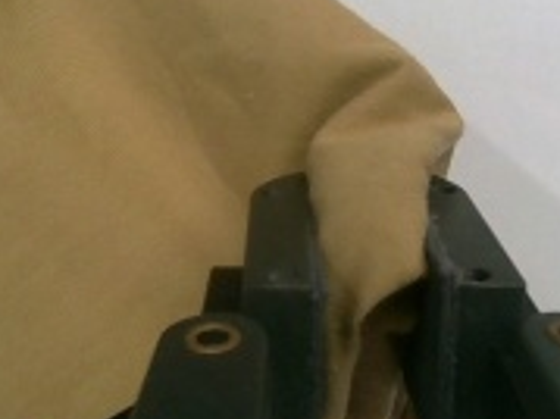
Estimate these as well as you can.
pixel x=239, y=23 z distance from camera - 13 centimetres
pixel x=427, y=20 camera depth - 21 centimetres
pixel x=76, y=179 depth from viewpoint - 16 centimetres
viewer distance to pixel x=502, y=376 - 7 centimetres
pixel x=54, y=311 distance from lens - 14 centimetres
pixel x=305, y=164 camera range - 11 centimetres
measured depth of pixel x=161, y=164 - 15 centimetres
